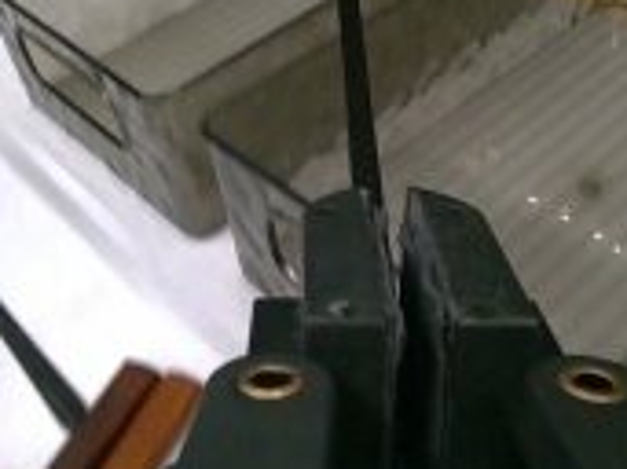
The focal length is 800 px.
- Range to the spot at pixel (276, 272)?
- Estimated at 0.28 m.
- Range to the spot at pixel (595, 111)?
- Estimated at 0.36 m.
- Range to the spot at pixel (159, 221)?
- Estimated at 0.34 m.
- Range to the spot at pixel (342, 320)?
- Estimated at 0.07 m.
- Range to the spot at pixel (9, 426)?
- Estimated at 0.28 m.
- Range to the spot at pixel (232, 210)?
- Estimated at 0.28 m.
